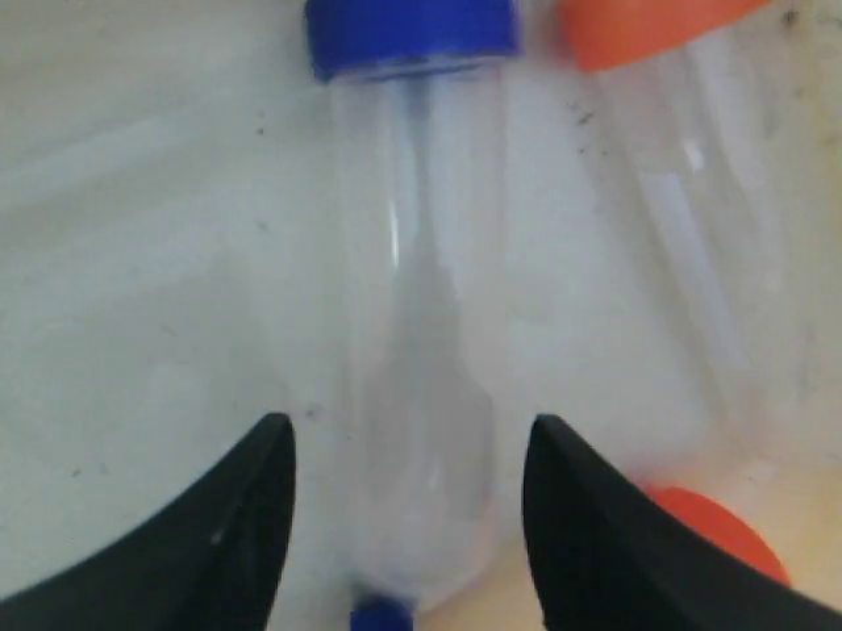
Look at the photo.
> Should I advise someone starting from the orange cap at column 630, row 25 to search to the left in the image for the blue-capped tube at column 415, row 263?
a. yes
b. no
a
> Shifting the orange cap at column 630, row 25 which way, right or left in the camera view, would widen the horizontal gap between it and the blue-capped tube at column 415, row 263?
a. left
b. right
b
